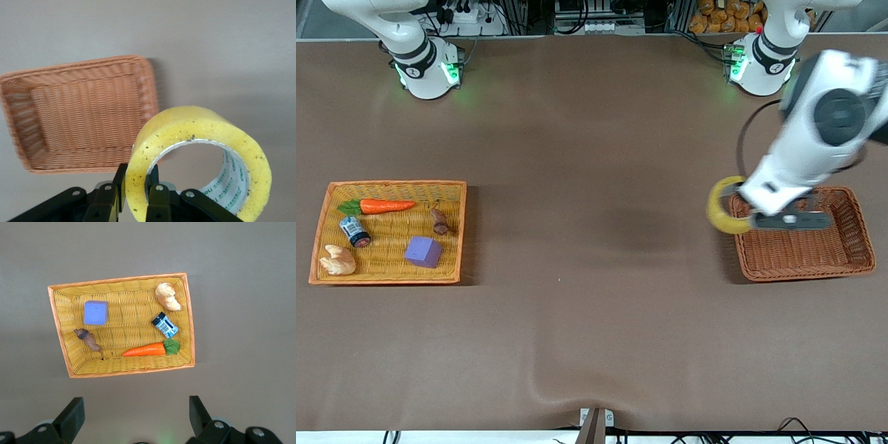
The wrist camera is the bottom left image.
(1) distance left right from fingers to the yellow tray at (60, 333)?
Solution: left by 24.1 cm
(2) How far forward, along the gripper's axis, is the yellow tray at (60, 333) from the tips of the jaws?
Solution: 35.8 cm
